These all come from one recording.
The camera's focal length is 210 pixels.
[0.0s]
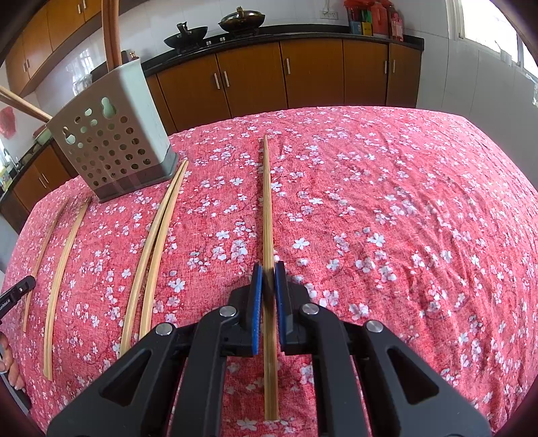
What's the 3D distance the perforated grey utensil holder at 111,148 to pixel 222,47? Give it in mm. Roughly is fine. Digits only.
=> 1148
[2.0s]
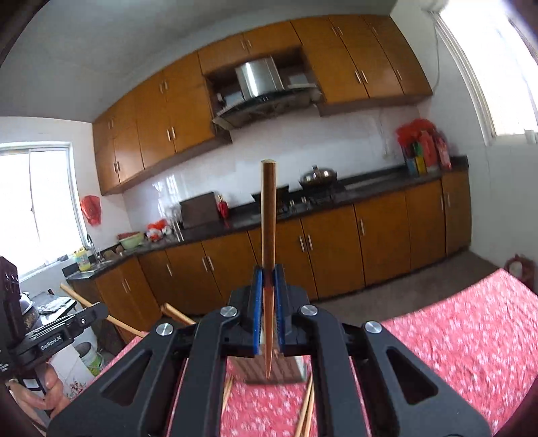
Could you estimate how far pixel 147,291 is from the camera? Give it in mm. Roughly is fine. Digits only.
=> 1692
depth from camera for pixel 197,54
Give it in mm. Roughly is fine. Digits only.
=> 1422
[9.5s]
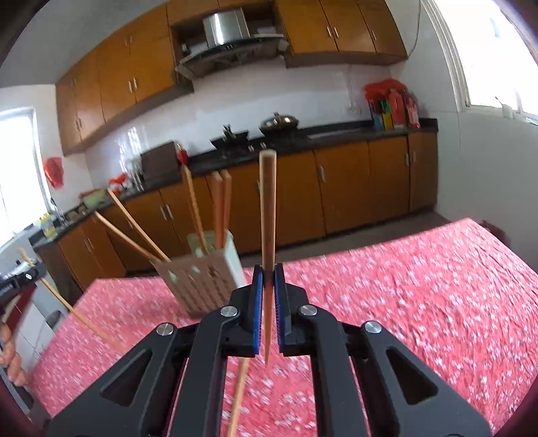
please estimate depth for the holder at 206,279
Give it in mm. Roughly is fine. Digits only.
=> 303
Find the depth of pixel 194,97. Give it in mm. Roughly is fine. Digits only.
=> 1636
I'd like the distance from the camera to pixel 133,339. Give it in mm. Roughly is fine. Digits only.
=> 301
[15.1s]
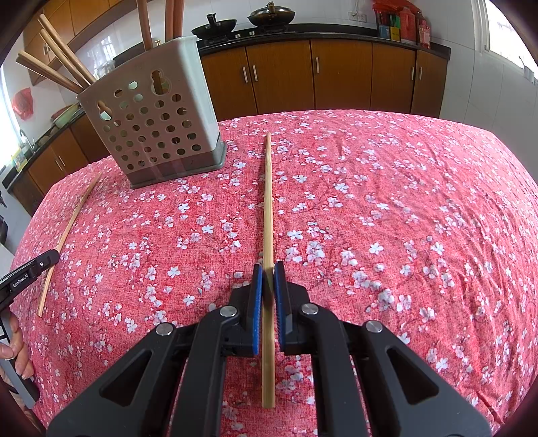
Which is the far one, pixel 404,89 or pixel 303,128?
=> pixel 404,89
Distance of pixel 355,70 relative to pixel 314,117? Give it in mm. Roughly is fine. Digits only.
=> 1190
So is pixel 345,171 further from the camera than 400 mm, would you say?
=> No.
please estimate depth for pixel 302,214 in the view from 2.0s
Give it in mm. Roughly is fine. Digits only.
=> 1393
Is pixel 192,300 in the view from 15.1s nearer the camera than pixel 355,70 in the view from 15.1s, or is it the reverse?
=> pixel 192,300 in the view from 15.1s
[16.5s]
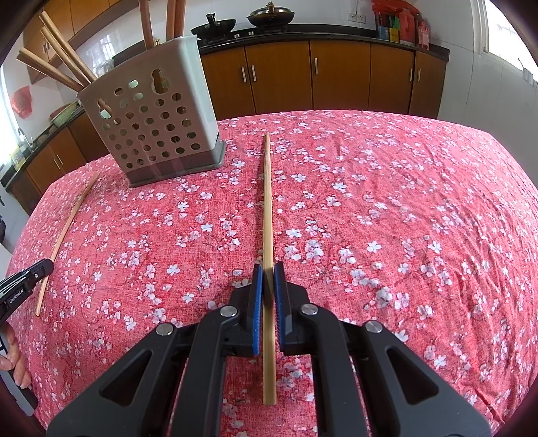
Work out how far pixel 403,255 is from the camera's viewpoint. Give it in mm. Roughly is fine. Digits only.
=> 125
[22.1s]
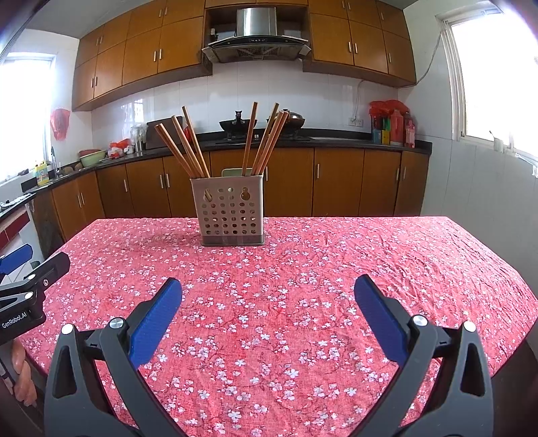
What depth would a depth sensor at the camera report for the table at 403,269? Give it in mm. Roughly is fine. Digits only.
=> 318
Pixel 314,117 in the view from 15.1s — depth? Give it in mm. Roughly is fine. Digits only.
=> 274
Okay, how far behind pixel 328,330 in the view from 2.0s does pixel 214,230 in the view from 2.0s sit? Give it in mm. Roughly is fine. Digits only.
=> 1517
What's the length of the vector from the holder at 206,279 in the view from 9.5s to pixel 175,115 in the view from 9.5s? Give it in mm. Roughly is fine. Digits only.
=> 1945
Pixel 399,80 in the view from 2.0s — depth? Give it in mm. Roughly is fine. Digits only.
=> 1245
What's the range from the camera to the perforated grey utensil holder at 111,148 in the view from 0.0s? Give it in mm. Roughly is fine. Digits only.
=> 172
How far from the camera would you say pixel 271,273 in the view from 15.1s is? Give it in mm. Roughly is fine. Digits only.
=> 126
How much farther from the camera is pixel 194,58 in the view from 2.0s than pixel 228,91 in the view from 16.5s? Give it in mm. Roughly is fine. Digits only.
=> 330
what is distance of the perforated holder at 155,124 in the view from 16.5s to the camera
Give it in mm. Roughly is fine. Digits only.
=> 168
